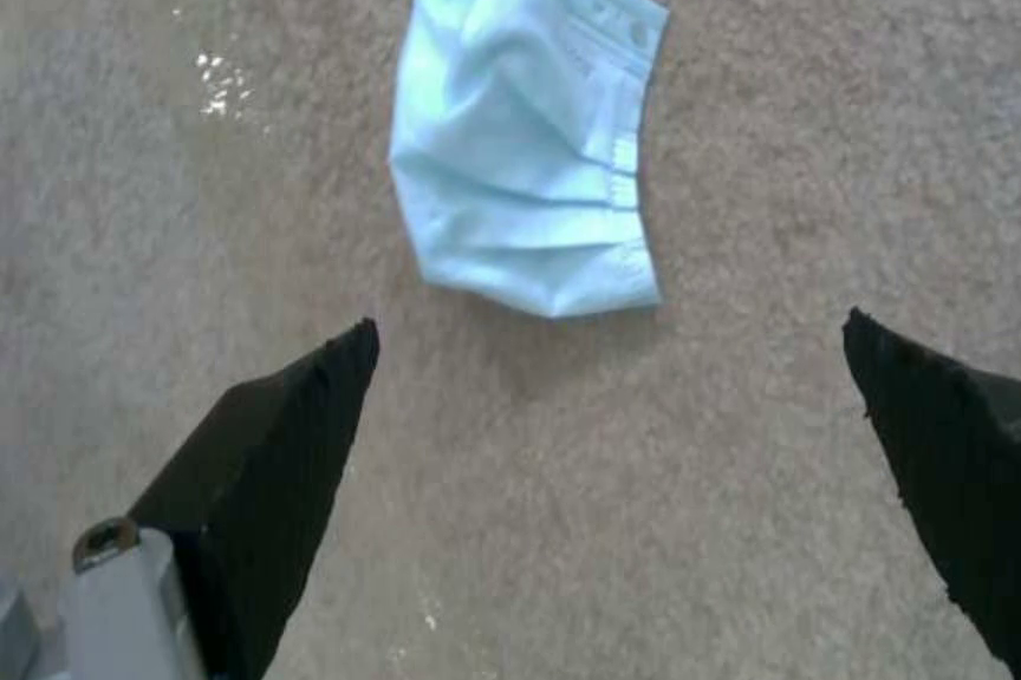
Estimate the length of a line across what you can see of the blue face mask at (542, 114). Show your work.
Physical size ≈ 7.8 cm
Endpoints: (394, 110), (642, 118)
Size in the image = √((642 − 394)² + (118 − 110)²) = 248 px
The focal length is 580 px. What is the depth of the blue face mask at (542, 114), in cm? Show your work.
Depth = focal length × physical size / size in the image = 580 × 7.8 / 248 = 18.2 cm
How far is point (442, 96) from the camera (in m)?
0.17
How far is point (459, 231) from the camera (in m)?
0.18
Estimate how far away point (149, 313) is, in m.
0.25
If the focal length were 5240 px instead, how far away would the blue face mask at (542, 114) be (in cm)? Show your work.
Depth = focal length × physical size / size in the image = 5240 × 7.8 / 248 = 164.8 cm
